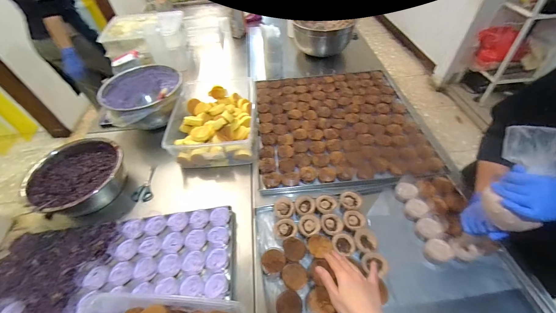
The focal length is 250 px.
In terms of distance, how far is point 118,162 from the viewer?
73.9cm

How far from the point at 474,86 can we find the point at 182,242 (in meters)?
2.328

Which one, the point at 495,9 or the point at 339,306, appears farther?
the point at 495,9

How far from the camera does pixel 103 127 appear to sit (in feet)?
3.384

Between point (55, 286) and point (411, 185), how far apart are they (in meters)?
0.965

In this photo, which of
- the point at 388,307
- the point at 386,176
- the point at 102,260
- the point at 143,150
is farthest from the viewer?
the point at 143,150

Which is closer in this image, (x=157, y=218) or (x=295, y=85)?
(x=157, y=218)

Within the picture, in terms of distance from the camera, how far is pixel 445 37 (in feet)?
6.616

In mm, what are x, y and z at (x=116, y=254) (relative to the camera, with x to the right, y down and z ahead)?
(-417, 252, 632)

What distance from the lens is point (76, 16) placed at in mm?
1369

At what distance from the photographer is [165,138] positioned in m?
0.765

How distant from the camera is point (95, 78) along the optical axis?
1.599 m

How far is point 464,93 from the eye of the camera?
1974 millimetres

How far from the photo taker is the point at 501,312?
0.548m

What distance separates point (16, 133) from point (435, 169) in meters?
2.690

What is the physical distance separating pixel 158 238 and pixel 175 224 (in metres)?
0.052

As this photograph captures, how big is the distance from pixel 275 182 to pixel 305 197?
0.120 m

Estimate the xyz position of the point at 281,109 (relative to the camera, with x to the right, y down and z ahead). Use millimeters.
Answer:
(15, -187, 973)

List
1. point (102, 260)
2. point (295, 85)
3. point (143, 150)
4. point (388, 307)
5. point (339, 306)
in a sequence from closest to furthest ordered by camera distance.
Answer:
1. point (339, 306)
2. point (388, 307)
3. point (102, 260)
4. point (143, 150)
5. point (295, 85)

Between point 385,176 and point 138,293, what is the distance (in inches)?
29.07

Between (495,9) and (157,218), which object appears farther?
(495,9)

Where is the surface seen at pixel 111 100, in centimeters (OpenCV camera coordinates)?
(-61.3, -20.5, 90.2)

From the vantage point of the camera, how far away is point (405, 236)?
0.654 metres
